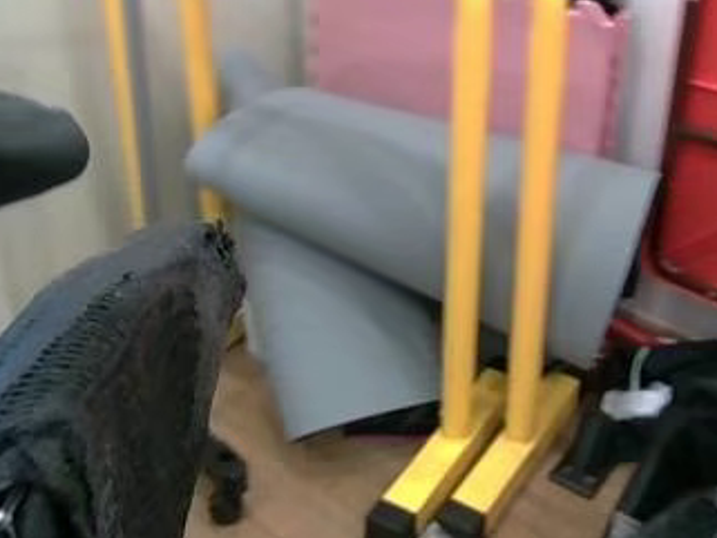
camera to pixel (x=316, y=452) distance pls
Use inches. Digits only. 47.3
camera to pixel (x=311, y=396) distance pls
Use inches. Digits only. 44.4
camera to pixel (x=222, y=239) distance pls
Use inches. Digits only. 4.0
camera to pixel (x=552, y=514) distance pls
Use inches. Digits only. 43.1
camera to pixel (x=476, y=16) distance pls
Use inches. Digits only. 33.5
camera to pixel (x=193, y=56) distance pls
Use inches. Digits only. 45.1
